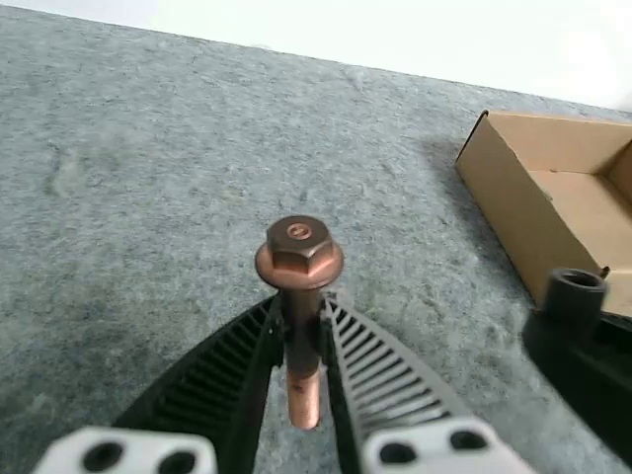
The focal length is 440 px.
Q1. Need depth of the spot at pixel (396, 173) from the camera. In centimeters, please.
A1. 33.8 centimeters.

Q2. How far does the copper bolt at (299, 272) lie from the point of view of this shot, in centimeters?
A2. 11.2 centimeters.

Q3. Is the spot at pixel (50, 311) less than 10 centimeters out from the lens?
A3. No.

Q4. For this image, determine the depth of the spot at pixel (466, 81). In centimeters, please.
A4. 47.9 centimeters.

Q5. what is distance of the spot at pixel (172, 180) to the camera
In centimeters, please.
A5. 28.1 centimeters.

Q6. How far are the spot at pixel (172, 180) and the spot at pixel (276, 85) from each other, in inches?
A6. 6.1 inches.

